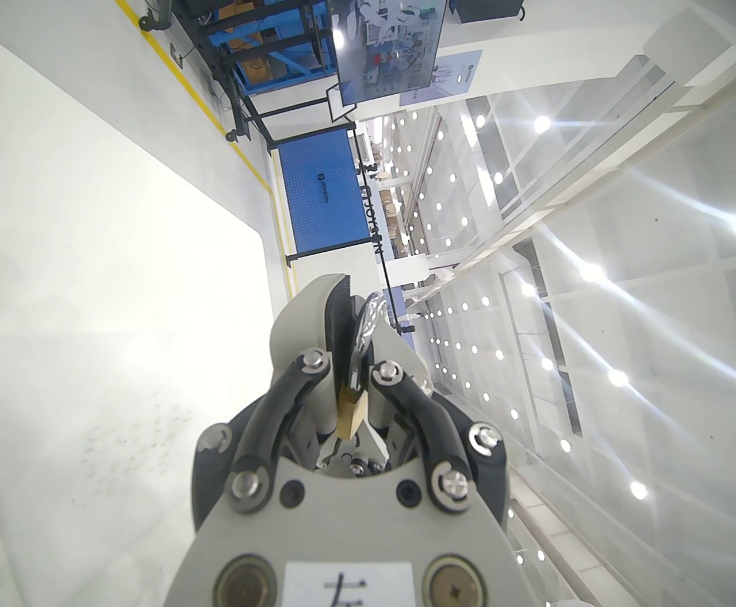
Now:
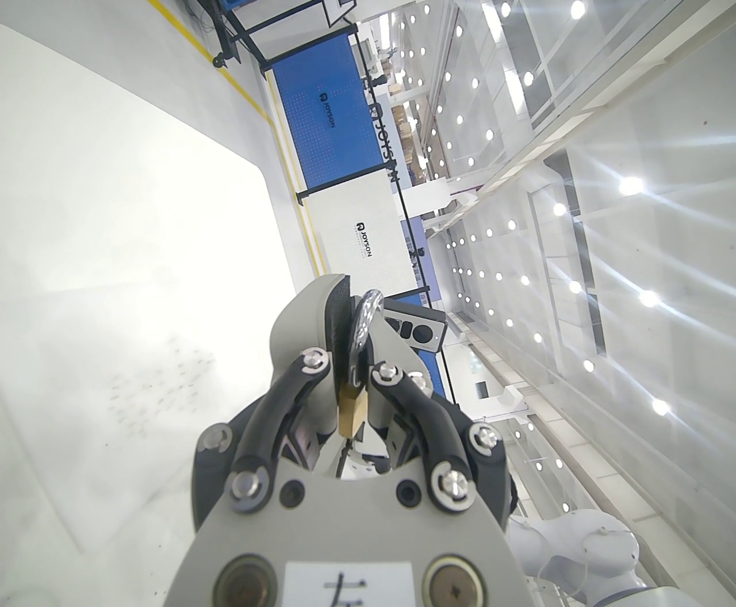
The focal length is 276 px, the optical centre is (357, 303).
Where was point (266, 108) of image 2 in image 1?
[268, 180]
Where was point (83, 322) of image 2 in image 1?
[75, 367]
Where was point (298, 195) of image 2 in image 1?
[287, 258]
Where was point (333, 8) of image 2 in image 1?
[337, 107]
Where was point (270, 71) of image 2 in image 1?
[276, 150]
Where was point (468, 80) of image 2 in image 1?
[447, 174]
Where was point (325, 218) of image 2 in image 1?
[311, 281]
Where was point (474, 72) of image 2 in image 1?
[452, 169]
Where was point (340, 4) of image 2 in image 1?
[343, 106]
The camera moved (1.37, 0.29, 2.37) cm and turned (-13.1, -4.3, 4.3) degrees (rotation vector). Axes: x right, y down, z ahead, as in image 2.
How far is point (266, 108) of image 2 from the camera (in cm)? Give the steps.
Match in image 1: (268, 180)
Lens distortion: small
With the camera's turn undone = (268, 180) rotated by (13.1, 4.3, -4.3) degrees = (267, 106)
Disparity in y = 106 - 108 = -2 px, too small to triangulate
Depth: about 276.3 cm
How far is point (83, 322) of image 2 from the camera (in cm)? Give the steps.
Match in image 1: (75, 367)
Lens distortion: too large to triangulate
Depth: about 22.3 cm
